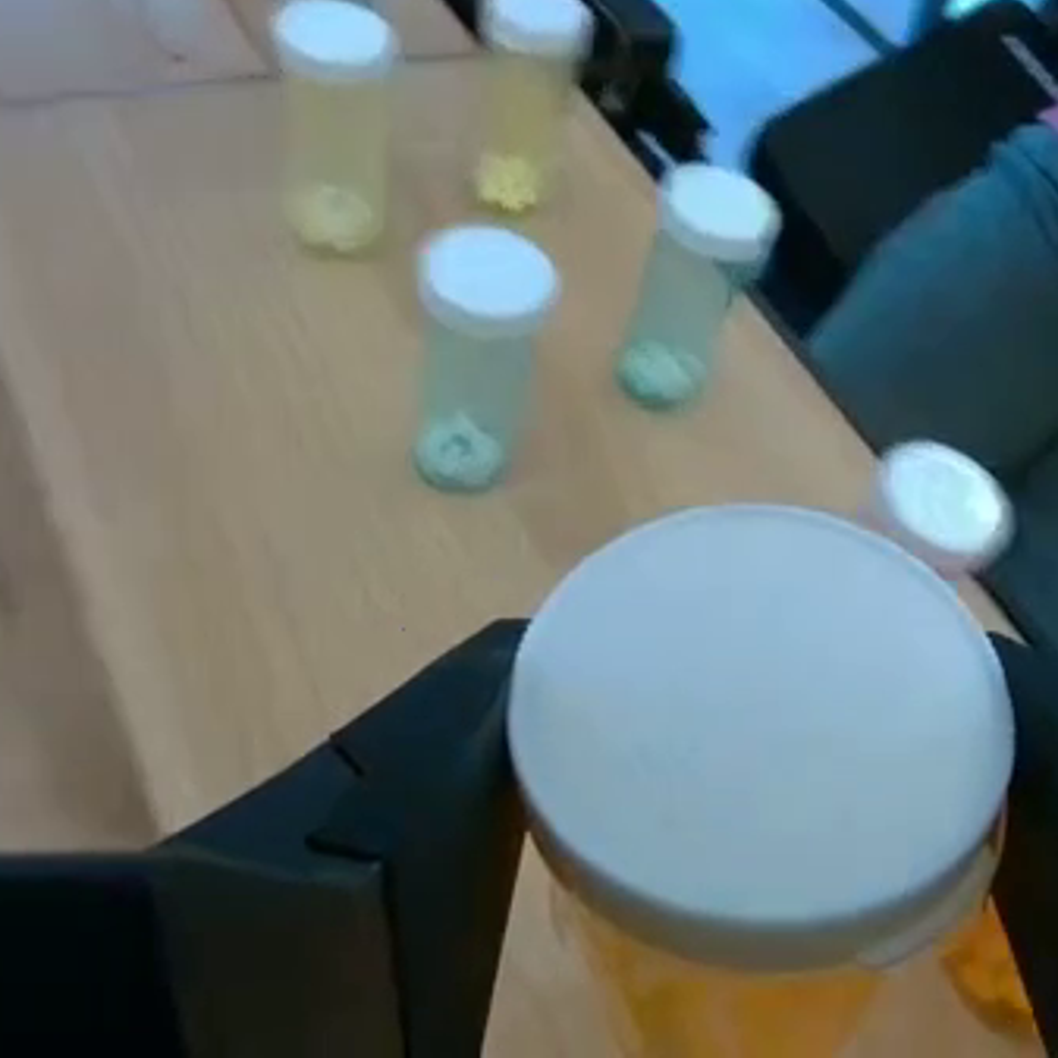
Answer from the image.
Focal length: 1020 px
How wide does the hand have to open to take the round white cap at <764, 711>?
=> 0.043 meters
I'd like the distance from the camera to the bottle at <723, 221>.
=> 0.232 meters
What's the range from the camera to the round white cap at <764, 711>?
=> 0.091 meters
